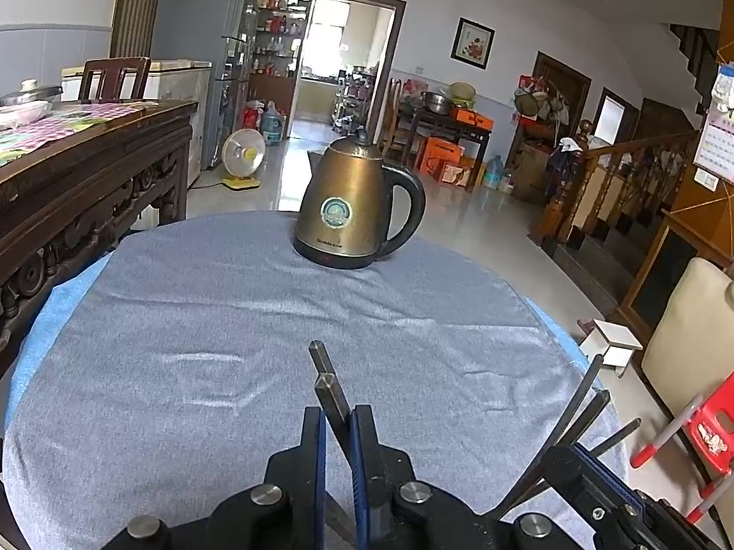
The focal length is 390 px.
Prompt: 0.38m: is the brass-coloured kettle wider than that? Write 1 for yes and 0 for no.
Response: 0

Prompt: How far back from the lens is the carved wooden sideboard (m)?
Response: The camera is 0.321m from the carved wooden sideboard.

Prompt: How far apart, point to point, are the grey-clothed round table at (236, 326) and the carved wooden sideboard at (13, 198) (m)?
Response: roughly 0.333m

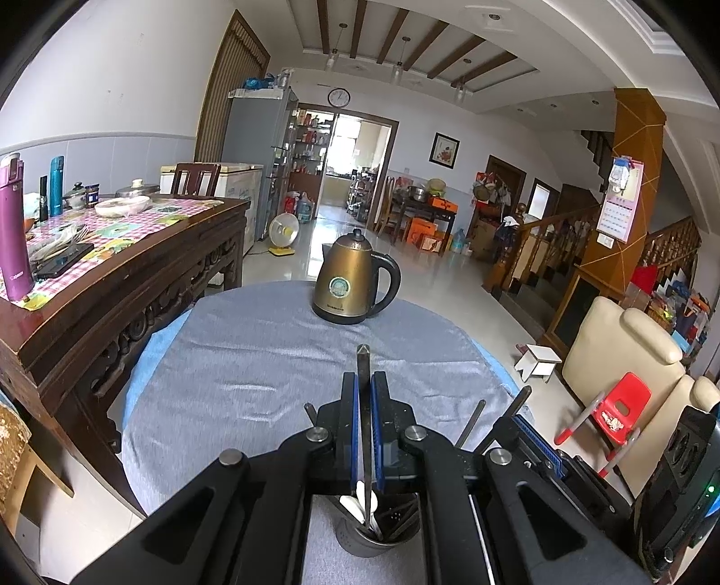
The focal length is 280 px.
Prompt: 0.1m: is the bronze electric kettle wider than that? Write 1 for yes and 0 for no.
Response: 1

Prompt: How far back from the lens is the bronze electric kettle (m)?
Response: The camera is 0.679m from the bronze electric kettle.

Prompt: How far apart, point to point, are the dark perforated holder at (367, 538) and the round tabletop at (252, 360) (m)?
Response: roughly 0.408m

